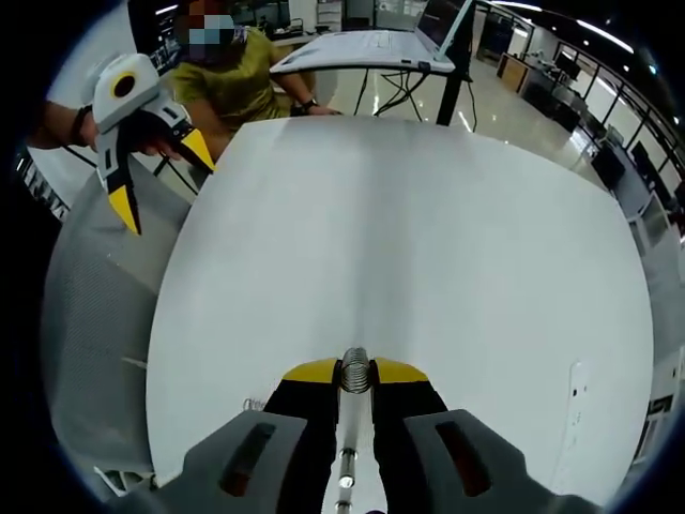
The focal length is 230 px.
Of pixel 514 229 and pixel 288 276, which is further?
pixel 514 229

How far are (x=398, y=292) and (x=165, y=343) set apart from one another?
0.952 feet

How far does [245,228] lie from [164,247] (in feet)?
0.501

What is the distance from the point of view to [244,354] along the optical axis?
19.9 cm

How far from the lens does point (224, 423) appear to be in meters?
0.165

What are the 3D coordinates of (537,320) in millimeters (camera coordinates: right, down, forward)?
(236, 75, 210)

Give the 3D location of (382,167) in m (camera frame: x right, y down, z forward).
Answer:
(0.044, -0.137, 0.308)

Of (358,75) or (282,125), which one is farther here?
(358,75)

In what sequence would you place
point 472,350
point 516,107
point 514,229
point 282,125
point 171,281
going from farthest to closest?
point 516,107 → point 282,125 → point 514,229 → point 171,281 → point 472,350

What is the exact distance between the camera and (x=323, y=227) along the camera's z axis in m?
0.263

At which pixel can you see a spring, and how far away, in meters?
(353, 369), 0.108 meters

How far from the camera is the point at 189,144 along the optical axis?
5.62 inches

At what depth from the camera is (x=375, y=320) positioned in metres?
0.217

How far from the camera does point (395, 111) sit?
1480 mm

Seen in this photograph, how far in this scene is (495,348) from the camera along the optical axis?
0.657 ft

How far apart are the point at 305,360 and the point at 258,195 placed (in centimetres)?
22.3

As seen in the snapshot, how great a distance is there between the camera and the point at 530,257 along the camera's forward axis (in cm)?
24.8

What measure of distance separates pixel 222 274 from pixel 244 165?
192 millimetres
